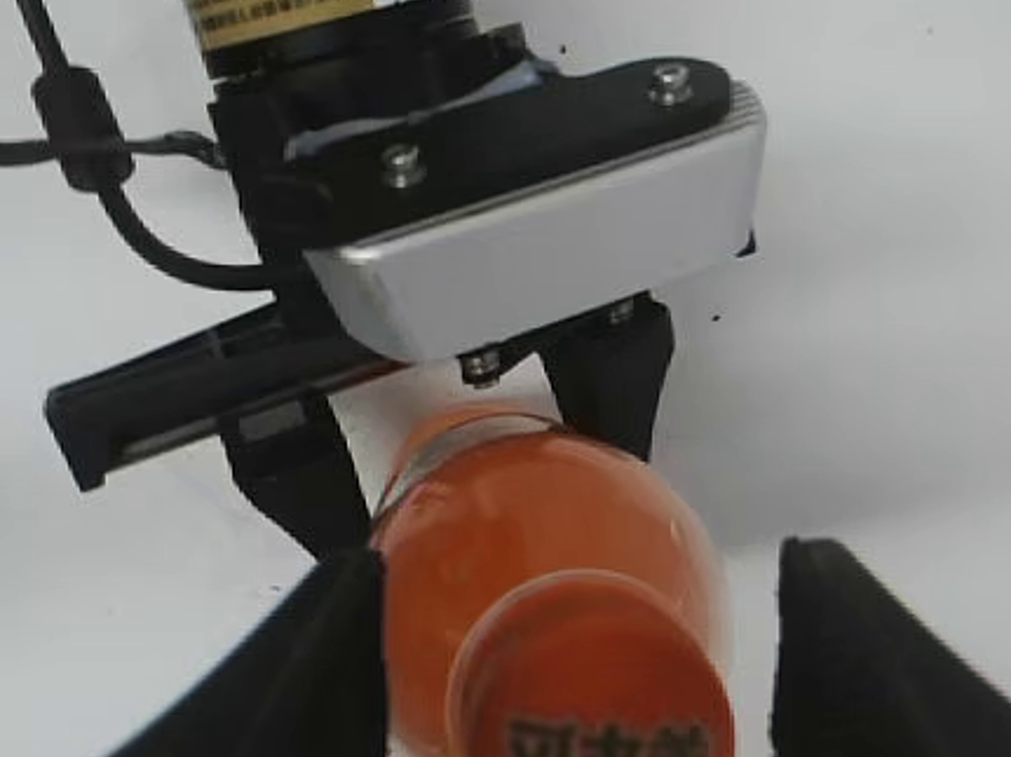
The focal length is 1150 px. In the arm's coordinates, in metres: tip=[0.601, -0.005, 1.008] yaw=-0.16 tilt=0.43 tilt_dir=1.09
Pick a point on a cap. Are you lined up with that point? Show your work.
Cap: at (592, 737)
Going straight down, the gripper lands at: (590, 634)
Offset right in the picture: about -0.001 m
Offset up in the picture: about -0.009 m
Picture right, in the arm's axes = (cos(yaw), sin(yaw)) = (cos(-0.16), sin(-0.16)) = (0.987, -0.159)
Picture up, in the arm's axes = (-sin(yaw), cos(yaw)) = (0.159, 0.987)
Move = offset right * picture right + offset up * picture up = -0.001 * (0.987, -0.159) + (-0.009) * (0.159, 0.987) = (-0.002, -0.009) m
Target = tip + move = (0.601, -0.005) + (-0.002, -0.009) = (0.599, -0.014) m
Distance to move = sqrt((-0.002)^2 + (-0.009)^2) = 0.009 m
Lined up (within 0.02 m)? 0.009 < 0.02, so yes
